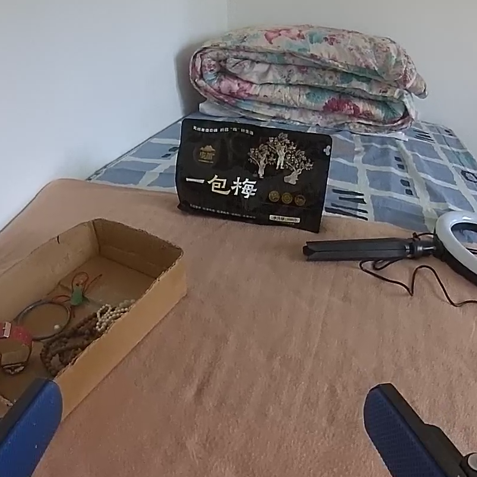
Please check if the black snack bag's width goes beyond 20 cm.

No

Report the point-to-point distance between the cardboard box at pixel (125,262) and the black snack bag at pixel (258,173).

23.9 cm

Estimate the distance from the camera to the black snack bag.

54.2 cm

